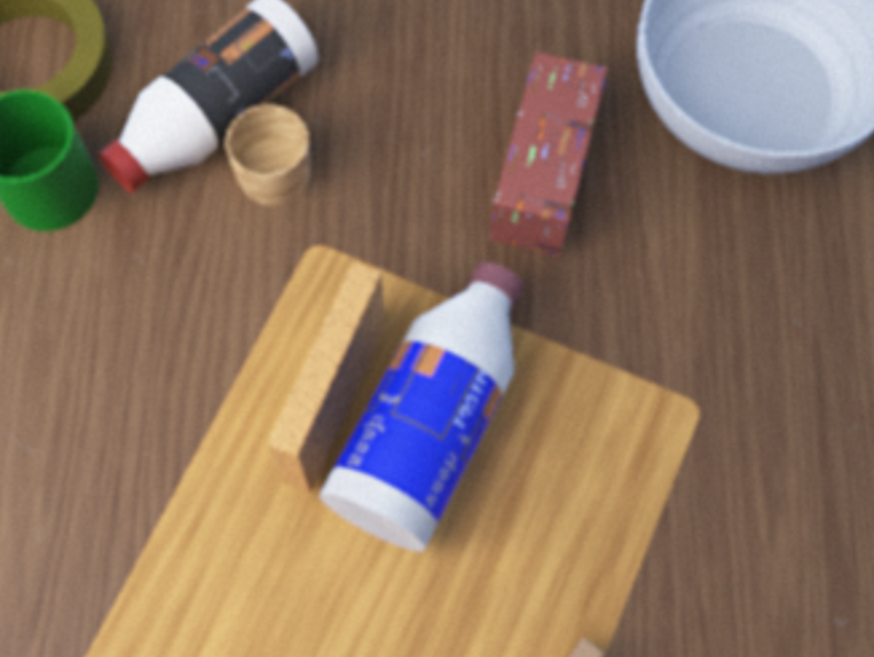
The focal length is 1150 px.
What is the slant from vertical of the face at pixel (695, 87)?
90 degrees
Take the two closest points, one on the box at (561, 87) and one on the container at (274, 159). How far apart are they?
0.12 m
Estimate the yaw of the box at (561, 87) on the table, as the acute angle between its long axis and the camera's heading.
12 degrees
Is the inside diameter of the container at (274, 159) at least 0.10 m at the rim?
no
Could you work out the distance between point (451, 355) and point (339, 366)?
0.06 m
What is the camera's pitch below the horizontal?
67 degrees
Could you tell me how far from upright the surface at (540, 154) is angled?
90 degrees
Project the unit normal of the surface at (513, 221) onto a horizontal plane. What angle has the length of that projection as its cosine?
1 degree
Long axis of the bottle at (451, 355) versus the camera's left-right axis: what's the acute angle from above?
64 degrees
